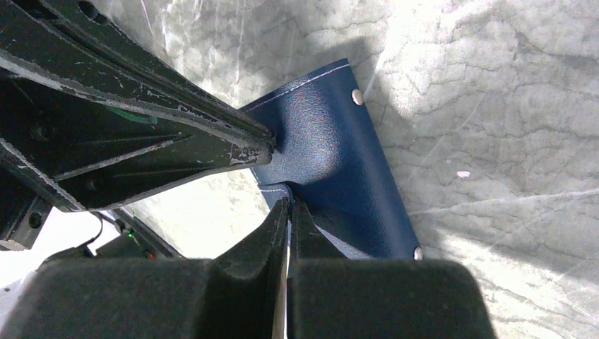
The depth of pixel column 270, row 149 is 13.4 centimetres.
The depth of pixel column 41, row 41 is 8.5 centimetres.
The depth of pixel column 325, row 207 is 14.0 centimetres.
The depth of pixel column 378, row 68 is 11.2 centimetres.
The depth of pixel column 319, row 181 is 13.6 centimetres.
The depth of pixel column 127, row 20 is 21.1 centimetres.
